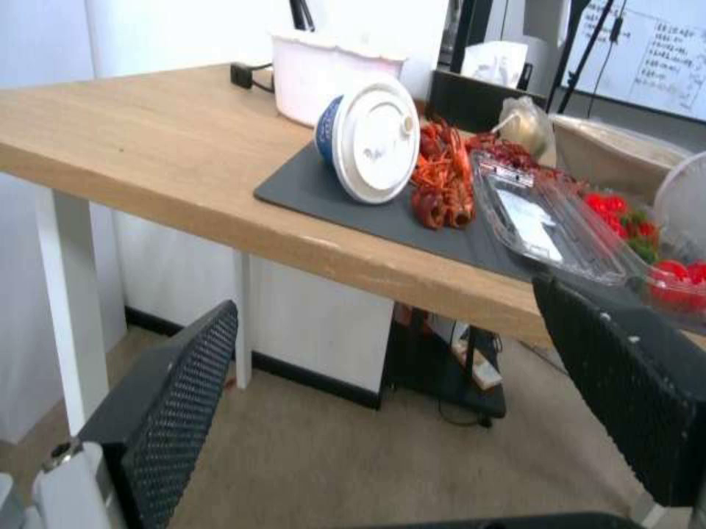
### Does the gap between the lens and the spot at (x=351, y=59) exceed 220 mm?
Yes

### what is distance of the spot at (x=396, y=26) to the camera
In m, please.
0.755 m

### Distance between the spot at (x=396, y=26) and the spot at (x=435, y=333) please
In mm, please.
846 mm

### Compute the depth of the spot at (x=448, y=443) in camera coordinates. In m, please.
1.115 m

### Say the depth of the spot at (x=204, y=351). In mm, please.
104 mm

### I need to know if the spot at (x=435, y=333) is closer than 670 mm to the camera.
No

